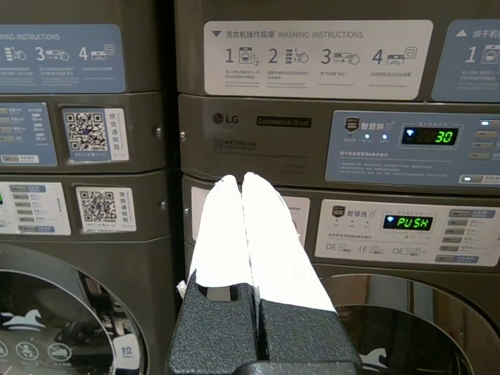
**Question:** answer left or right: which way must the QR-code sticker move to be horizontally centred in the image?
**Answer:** Right

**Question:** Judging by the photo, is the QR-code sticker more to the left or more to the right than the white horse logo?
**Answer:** Right

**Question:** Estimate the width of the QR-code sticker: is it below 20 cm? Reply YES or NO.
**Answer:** YES

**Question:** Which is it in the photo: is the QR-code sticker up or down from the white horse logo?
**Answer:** Up

